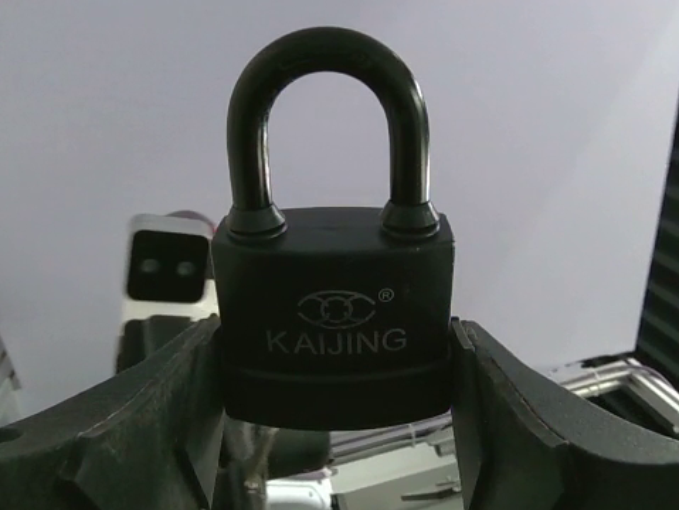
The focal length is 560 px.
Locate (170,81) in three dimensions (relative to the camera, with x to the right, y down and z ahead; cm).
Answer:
(-18.7, -19.3, 62.7)

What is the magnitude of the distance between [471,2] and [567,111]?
0.20 meters

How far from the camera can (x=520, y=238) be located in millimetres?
785

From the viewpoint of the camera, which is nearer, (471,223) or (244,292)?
(244,292)

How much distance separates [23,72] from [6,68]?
0.01 meters

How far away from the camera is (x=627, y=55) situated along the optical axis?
2.323 ft

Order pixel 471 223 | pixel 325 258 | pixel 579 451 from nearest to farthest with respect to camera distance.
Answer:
pixel 579 451 < pixel 325 258 < pixel 471 223

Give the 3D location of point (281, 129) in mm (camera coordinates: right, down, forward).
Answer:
(-69, -150, 671)

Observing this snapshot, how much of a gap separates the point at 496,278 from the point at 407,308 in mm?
717

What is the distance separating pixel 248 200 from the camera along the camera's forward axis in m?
0.12

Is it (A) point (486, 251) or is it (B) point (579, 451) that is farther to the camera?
(A) point (486, 251)

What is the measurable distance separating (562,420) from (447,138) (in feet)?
2.17

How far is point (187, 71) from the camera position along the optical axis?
627 mm

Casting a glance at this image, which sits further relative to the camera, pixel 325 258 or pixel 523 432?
pixel 325 258

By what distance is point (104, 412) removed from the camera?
86 mm

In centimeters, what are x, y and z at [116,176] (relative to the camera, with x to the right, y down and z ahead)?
(-25.7, -9.1, 65.3)

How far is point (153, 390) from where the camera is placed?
0.317 ft

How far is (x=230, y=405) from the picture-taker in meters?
0.13

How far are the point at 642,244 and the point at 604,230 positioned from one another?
0.08 meters

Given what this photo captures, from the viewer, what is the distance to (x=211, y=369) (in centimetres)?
13.3

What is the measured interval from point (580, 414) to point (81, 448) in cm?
7.0

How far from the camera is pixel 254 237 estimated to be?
0.12m

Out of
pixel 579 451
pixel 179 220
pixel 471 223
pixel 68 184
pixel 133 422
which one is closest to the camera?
pixel 579 451
